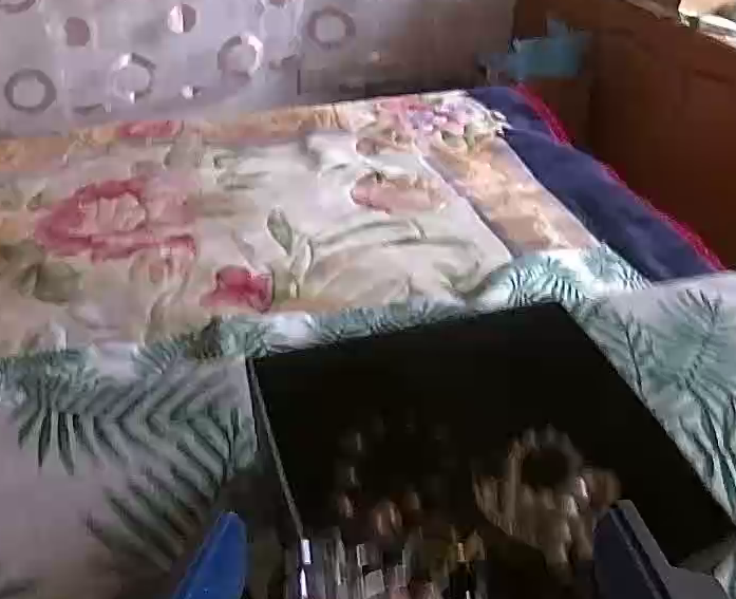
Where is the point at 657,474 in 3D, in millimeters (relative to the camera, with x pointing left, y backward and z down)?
(-99, -202, 60)

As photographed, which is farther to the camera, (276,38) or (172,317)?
(276,38)

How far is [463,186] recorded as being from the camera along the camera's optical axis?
1080 millimetres

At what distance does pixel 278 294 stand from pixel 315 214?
0.703 feet

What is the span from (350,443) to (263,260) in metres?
0.646

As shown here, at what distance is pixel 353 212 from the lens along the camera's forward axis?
3.249ft

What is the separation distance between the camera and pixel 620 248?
0.943 metres

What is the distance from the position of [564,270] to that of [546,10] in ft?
4.621

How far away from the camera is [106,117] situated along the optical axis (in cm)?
180.9

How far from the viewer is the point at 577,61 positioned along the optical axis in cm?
173.4

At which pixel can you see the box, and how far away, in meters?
(657, 476), 0.201 meters

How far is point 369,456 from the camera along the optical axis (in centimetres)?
24.3

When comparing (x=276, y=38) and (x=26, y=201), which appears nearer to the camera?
(x=26, y=201)

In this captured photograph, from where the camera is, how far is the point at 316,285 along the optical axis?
0.824 m

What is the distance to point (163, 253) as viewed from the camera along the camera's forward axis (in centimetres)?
87.7

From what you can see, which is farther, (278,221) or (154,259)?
(278,221)

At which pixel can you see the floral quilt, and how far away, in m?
(171, 234), 0.920 m

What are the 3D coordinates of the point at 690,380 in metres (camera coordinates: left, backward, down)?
(-0.163, -0.300, 0.040)

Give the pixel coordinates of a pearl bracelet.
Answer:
[546,487]

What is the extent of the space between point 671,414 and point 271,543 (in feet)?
0.631
